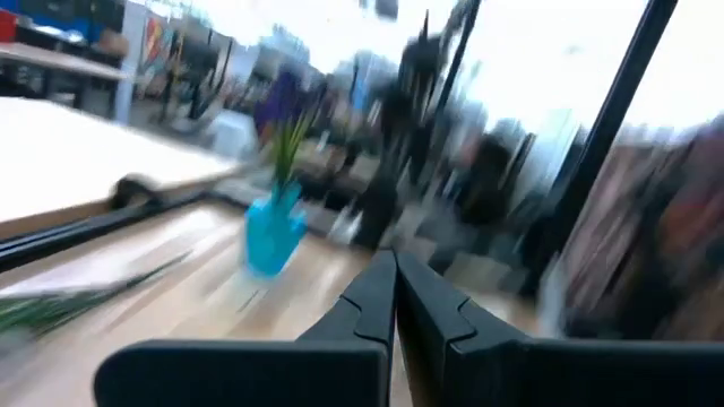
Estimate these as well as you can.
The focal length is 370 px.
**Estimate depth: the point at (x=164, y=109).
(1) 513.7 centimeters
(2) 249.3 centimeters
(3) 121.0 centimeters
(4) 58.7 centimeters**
(1)

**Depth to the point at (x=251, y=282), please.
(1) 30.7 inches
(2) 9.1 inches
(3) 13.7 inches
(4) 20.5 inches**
(4)

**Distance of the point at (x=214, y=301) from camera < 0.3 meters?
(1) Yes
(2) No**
(2)

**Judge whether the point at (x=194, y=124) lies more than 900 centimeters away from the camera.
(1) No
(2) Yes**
(1)

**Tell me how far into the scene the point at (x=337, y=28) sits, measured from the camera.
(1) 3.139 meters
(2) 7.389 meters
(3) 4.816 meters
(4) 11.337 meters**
(3)

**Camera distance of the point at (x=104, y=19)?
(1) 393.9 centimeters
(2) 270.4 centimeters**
(1)

